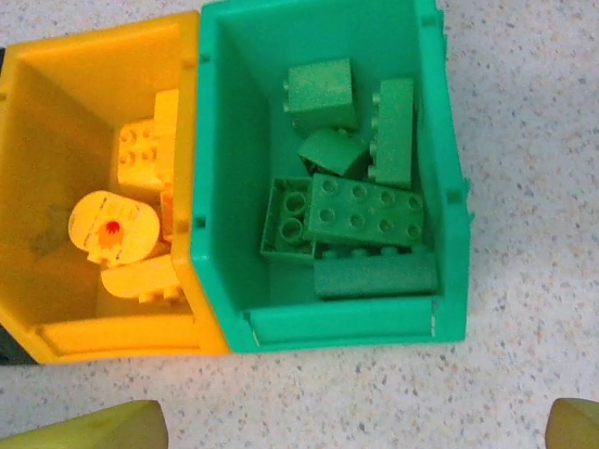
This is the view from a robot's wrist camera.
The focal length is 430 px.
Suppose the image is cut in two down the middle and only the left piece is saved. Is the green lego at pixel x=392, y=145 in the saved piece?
no
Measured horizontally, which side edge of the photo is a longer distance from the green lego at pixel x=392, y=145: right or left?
left
